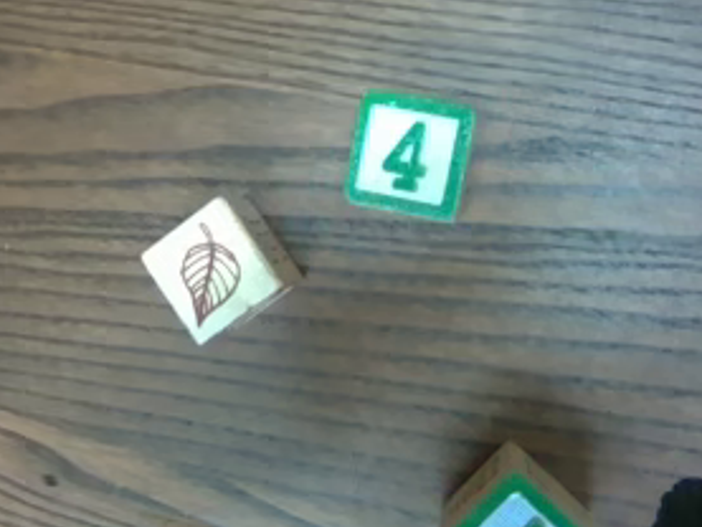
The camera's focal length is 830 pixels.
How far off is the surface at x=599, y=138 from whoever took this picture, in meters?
0.235
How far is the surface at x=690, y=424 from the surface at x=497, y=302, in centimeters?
5.9
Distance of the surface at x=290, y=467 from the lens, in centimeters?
25.2
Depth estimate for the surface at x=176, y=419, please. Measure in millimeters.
256
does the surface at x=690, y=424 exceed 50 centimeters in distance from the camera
no
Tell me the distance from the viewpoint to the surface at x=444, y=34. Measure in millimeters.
240
